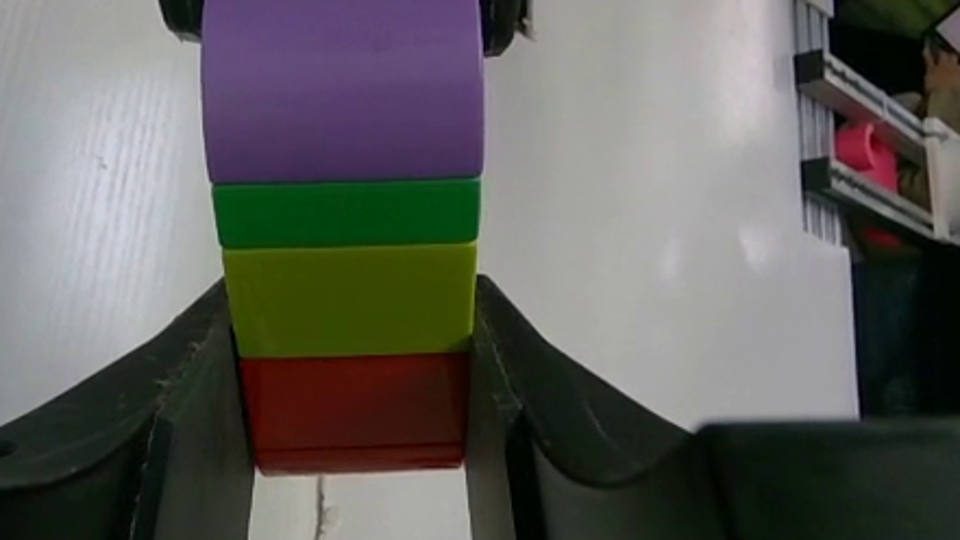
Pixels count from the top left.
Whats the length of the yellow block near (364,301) 1.3 in
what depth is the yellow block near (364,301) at 4.4 in
